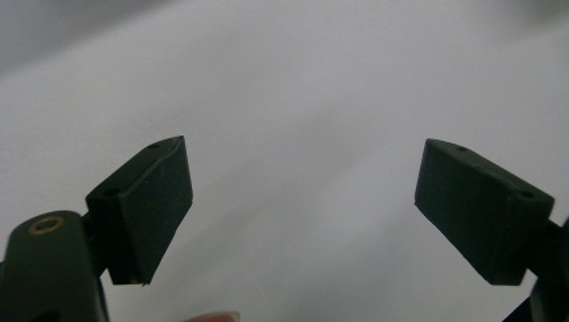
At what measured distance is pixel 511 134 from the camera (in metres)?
0.187

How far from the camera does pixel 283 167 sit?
16.7cm

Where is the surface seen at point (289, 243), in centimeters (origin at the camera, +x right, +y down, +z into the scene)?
(0.2, 4.4, 15.6)

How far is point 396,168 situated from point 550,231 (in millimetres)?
105

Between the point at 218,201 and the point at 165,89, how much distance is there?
7.5 cm

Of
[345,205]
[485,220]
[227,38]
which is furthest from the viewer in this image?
[227,38]

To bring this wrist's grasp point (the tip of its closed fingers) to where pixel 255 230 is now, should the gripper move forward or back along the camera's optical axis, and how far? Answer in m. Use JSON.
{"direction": "forward", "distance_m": 0.048}

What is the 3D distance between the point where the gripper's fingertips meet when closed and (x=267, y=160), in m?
0.061

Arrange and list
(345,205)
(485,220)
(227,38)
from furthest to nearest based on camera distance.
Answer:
(227,38) → (345,205) → (485,220)

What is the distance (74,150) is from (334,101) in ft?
0.498

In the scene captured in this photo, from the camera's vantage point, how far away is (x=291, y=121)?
0.175 m

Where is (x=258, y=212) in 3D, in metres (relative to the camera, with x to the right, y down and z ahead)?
(-0.014, 0.028, 0.159)

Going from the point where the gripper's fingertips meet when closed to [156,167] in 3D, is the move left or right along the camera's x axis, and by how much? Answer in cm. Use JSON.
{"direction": "left", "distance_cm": 4.1}

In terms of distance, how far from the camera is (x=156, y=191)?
8.1 centimetres

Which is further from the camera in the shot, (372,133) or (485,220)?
(372,133)

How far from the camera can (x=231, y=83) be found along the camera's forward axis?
178 millimetres

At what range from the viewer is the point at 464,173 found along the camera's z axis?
0.084 meters

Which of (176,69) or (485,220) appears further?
(176,69)

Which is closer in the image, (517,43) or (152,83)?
(152,83)

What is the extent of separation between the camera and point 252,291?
5.82 inches

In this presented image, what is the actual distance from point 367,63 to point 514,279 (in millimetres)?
150

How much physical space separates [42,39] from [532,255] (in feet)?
0.824

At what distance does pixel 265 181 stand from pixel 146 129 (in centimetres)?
7.4

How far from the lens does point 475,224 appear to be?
3.17 inches

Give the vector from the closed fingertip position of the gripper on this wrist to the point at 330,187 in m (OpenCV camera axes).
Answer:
(0.022, 0.019, 0.059)

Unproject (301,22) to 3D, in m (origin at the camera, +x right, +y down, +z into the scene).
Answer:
(0.011, -0.093, 0.195)

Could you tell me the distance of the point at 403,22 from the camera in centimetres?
20.3
